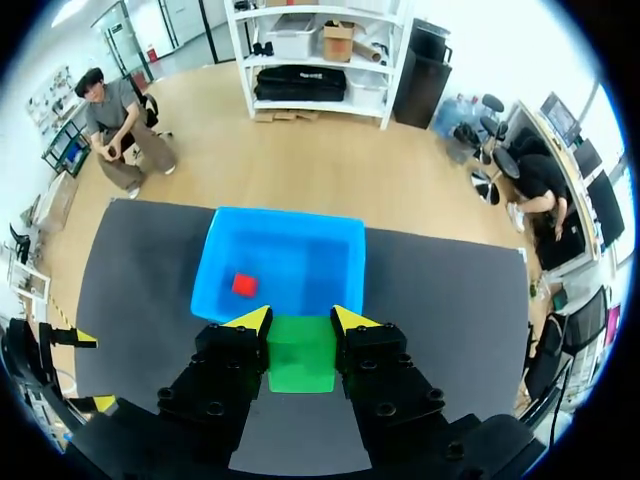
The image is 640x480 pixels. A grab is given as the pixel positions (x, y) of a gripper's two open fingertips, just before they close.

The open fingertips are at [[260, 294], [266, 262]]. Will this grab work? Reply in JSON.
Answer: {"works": false, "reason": "finger_hits_object"}

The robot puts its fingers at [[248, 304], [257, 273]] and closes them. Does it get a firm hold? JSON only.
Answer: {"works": true}

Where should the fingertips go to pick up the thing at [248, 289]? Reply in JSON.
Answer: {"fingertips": [[244, 302], [254, 273]]}

